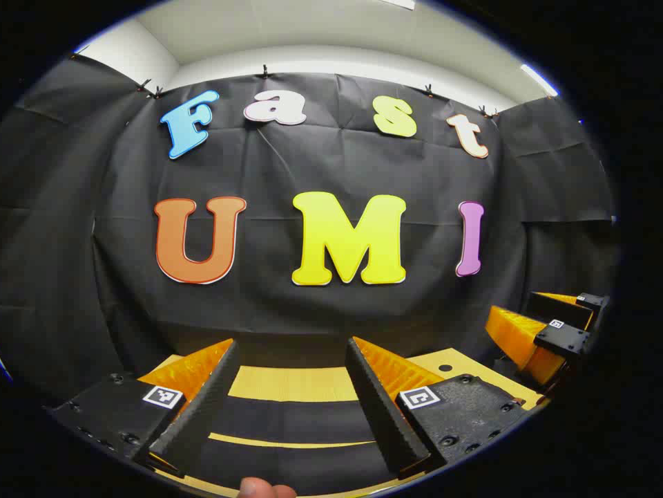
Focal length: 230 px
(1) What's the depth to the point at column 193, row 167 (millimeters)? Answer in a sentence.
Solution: In camera coordinates, the point at column 193, row 167 has a depth of 537mm.
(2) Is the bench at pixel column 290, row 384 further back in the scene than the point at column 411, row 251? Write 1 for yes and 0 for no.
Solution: 0
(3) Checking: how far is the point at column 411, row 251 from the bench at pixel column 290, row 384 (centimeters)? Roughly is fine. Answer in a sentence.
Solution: The estimated distance from the bench at pixel column 290, row 384 to the point at column 411, row 251 is 55cm.
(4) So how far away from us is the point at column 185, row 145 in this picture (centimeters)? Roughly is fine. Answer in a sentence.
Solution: The point at column 185, row 145 has a depth from the camera of 53cm.
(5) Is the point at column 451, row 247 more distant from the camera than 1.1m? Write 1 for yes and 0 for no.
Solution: 0
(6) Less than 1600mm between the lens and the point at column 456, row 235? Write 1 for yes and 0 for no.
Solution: 1
